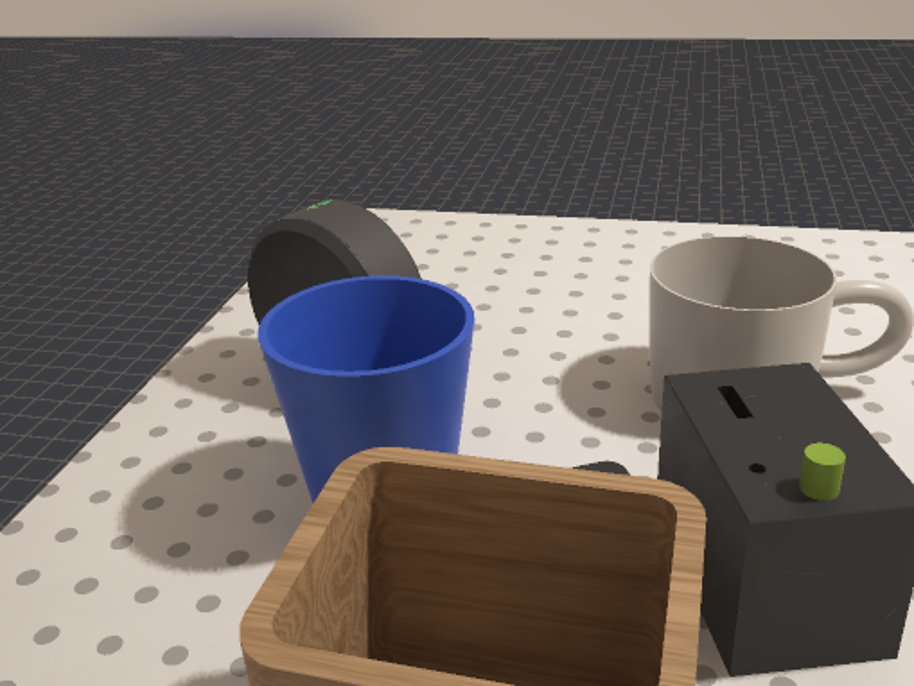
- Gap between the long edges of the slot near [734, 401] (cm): 0.5
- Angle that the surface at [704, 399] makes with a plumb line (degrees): 90
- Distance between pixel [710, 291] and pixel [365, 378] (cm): 20.5
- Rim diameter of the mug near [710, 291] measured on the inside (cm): 7.3
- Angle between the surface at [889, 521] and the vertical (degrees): 0
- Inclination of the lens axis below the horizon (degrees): 29
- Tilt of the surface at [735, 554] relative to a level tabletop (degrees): 90
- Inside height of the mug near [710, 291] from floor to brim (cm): 5.8
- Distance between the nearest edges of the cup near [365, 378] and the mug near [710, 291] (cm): 9.0
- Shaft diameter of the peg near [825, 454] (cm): 1.1
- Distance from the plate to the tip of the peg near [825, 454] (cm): 1.2
